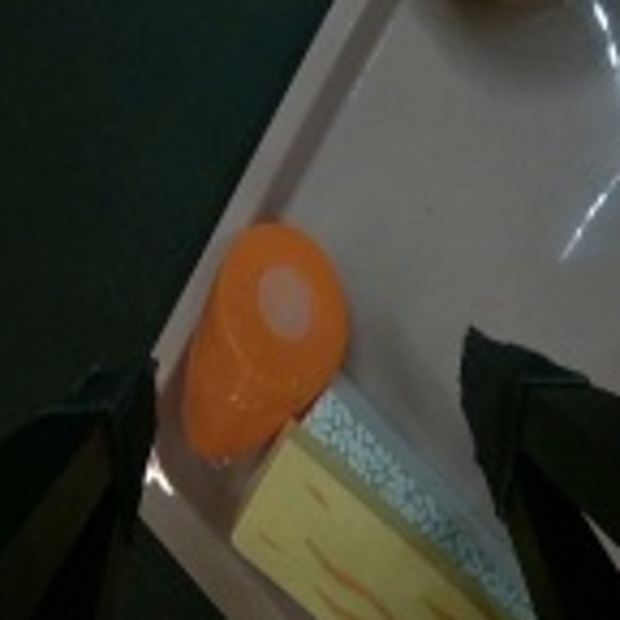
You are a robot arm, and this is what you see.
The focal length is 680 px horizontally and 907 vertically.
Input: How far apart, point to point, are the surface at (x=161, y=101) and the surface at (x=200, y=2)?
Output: approximately 2.5 cm
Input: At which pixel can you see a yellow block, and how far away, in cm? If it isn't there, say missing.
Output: (x=398, y=596), 16.8 cm
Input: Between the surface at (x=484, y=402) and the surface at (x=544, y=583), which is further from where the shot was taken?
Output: the surface at (x=484, y=402)
